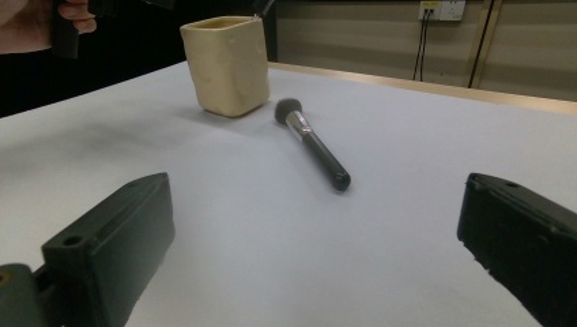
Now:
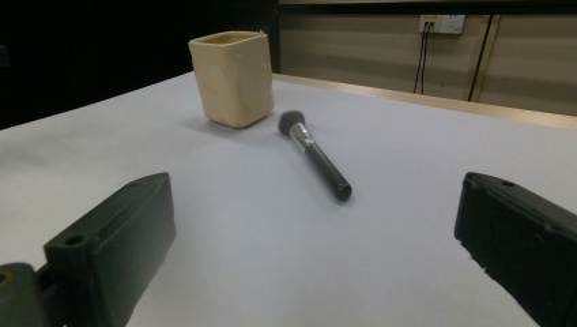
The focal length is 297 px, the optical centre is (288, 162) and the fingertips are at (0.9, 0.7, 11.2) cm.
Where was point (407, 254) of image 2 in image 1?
[409, 246]
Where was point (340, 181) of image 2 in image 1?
[339, 171]
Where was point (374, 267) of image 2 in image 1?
[375, 261]
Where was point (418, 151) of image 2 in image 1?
[419, 139]
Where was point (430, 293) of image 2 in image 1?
[433, 289]
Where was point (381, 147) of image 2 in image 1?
[381, 135]
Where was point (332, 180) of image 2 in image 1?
[331, 169]
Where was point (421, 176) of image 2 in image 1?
[422, 164]
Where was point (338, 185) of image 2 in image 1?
[336, 174]
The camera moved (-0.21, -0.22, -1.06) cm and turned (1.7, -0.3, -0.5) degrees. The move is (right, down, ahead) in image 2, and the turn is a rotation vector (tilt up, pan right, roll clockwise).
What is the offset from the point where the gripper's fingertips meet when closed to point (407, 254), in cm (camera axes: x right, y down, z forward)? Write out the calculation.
Same point in image 1: (409, 246)
Lens distortion: small
Without the rotation = (409, 246) rotated by (-1.7, 0.3, 0.5) degrees = (411, 257)
Parallax in x = 411 - 407 = 4 px, too small to triangulate
Depth by eye: about 20.5 cm
Right of the camera = (x - centre x) * depth / focal length = (407 - 288) * 20.5 / 297 = 8.2 cm
Down from the camera = (y - centre y) * depth / focal length = (254 - 162) * 20.5 / 297 = 6.4 cm
From the fingertips = (right, down, depth) - fingertips = (8.2, 6.4, 20.5) - (0.9, 0.7, 11.2) = (7.3, 5.7, 9.3) cm
Between the fingers? no
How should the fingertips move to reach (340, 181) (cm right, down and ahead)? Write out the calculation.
Same point in image 1: (339, 171)
Lens distortion: small
Without the rotation = (339, 171) rotated by (-1.7, 0.3, 0.5) degrees = (341, 180)
Parallax in x = 341 - 340 = 1 px, too small to triangulate
Depth by eye: about 25.6 cm
Right of the camera = (x - centre x) * depth / focal length = (340 - 288) * 25.6 / 297 = 4.5 cm
Down from the camera = (y - centre y) * depth / focal length = (181 - 162) * 25.6 / 297 = 1.6 cm
From the fingertips = (right, down, depth) - fingertips = (4.5, 1.6, 25.6) - (0.9, 0.7, 11.2) = (3.6, 0.9, 14.4) cm
Between the fingers? no
